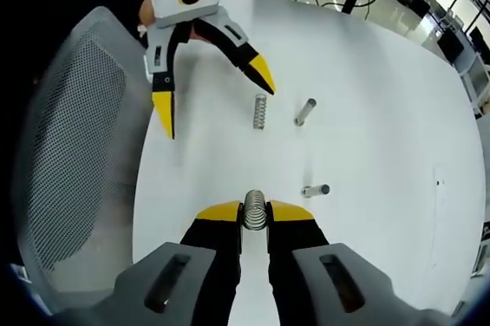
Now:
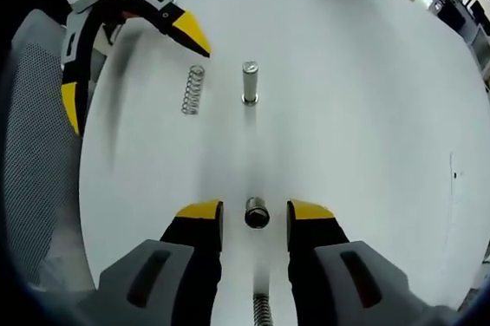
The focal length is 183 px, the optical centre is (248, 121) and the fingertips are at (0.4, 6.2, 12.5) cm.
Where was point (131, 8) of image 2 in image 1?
[206, 34]
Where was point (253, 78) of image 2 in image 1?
[310, 109]
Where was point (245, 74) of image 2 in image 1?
[307, 106]
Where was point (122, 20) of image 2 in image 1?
[187, 39]
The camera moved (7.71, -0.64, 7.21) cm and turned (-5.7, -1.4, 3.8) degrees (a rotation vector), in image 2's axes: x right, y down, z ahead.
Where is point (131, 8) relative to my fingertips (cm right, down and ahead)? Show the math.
Same point in image 1: (206, 34)
Lens distortion: too large to triangulate
Depth by eye: about 13.7 cm
Right of the camera: about -12.4 cm
Down from the camera: about -12.0 cm
Offset = (right, down, depth) - fingertips = (-12.4, -12.0, 13.7) - (0.4, 6.2, 12.5) = (-12.8, -18.2, 1.2) cm
If I closed now, would that point be between the fingertips? no
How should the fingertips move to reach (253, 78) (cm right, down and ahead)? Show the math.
Same point in image 1: (310, 109)
Lens distortion: small
Without the rotation = (310, 109) rotated by (5.7, 1.4, -3.8) degrees = (314, 86)
Disparity in x = 314 - 253 = 61 px
Pixels from centre = 314 - 248 = 66 px
Depth = (focal length * move right - pixels from centre * move ahead) / disparity = (183 * 7.71 - 66 * 7.21) / 61 = (1410.93 - 475.86) / 61 = 935.07 / 61 = 15.3 cm
Right of the camera = (x - centre x) * depth / focal length = (253 - 248) * 15.3 / 183 = 0.4 cm
Down from the camera = (y - centre y) * depth / focal length = (78 - 121) * 15.3 / 183 = -3.6 cm
Offset = (right, down, depth) - fingertips = (0.4, -3.6, 15.3) - (0.4, 6.2, 12.5) = (0.0, -9.8, 2.8) cm
If I closed now, would that point be between the fingertips? no
